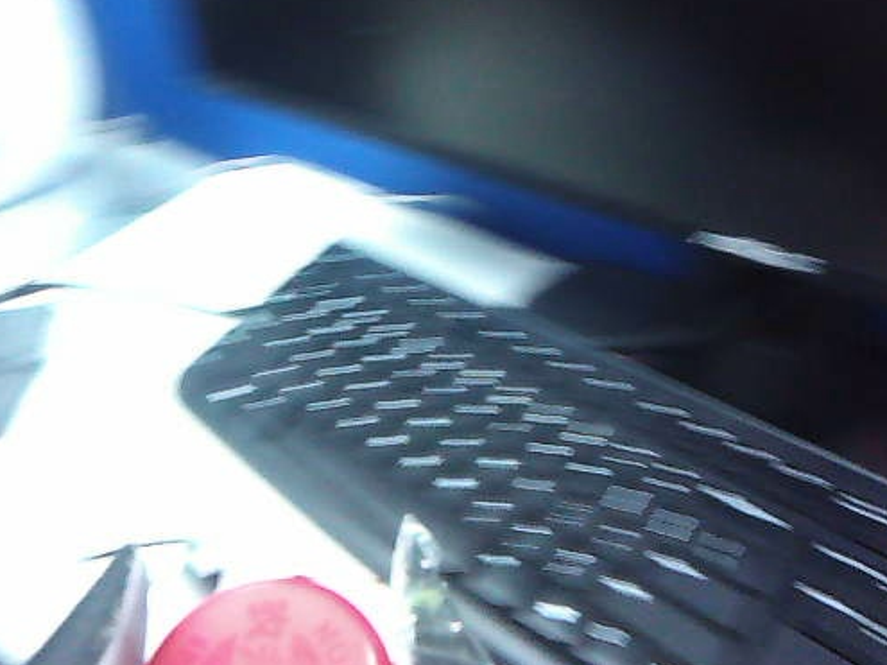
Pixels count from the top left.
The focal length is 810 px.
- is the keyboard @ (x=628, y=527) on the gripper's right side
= Yes.
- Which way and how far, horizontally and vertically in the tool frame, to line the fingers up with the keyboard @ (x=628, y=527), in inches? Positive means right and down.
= (4.6, 7.3)
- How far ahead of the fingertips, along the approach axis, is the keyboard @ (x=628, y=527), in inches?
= 6.2
